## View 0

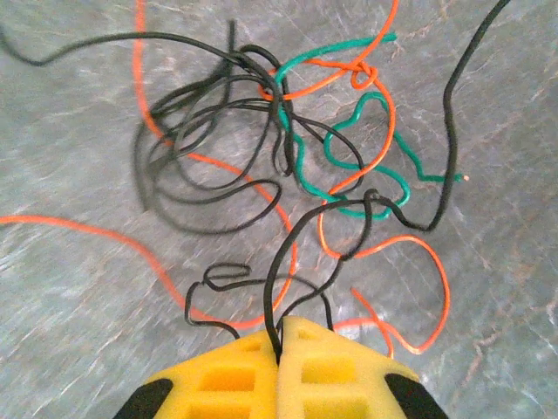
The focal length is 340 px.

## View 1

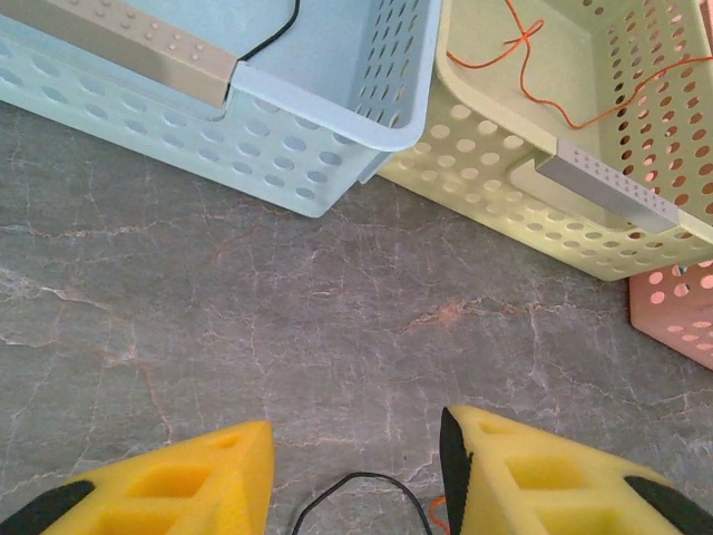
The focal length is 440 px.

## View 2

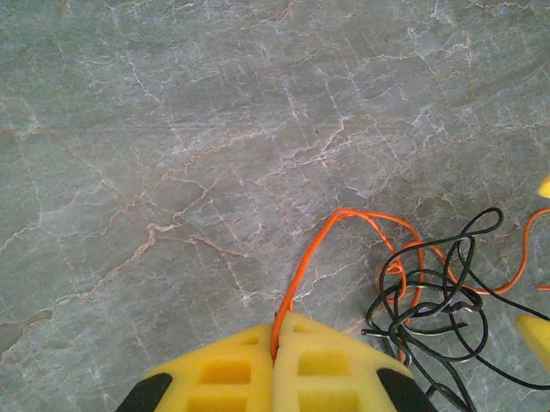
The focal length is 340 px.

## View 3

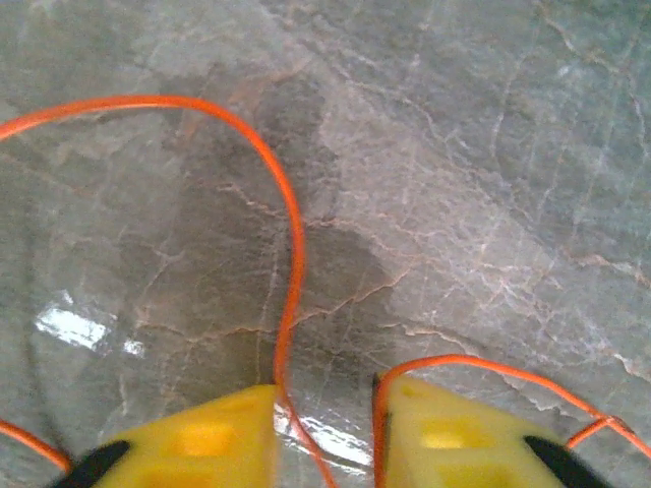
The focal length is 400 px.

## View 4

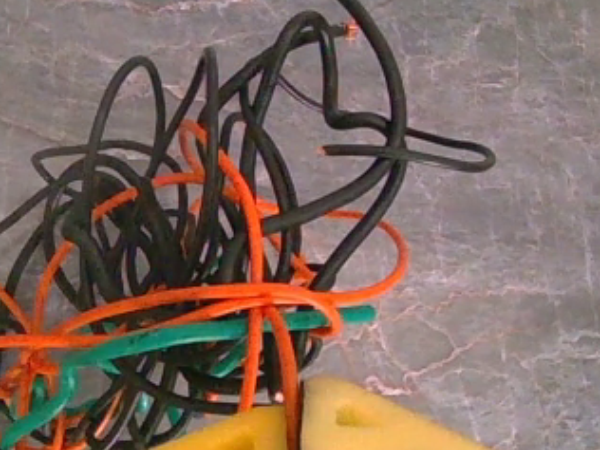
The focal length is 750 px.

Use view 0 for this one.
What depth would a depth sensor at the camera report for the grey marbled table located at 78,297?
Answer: Roughly 143 mm.
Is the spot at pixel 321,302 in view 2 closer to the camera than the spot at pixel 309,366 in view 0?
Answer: No.
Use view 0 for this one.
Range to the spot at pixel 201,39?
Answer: Roughly 150 mm.
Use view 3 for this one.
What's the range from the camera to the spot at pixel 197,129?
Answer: Roughly 76 mm.
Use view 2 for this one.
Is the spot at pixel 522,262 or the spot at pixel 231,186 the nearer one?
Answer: The spot at pixel 231,186.
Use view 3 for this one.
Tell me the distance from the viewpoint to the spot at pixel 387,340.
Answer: Roughly 96 mm.
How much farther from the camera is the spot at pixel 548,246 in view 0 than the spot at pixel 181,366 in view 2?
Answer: 122 mm.
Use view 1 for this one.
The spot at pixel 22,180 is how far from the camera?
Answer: Roughly 173 mm.
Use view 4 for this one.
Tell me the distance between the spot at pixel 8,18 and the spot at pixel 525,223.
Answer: Roughly 167 mm.
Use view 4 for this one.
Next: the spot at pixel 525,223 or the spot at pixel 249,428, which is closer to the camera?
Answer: The spot at pixel 249,428.
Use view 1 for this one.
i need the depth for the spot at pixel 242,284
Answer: Roughly 196 mm.
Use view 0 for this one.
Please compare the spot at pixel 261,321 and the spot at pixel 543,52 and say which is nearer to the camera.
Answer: The spot at pixel 261,321.
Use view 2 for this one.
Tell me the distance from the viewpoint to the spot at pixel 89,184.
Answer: Roughly 147 mm.
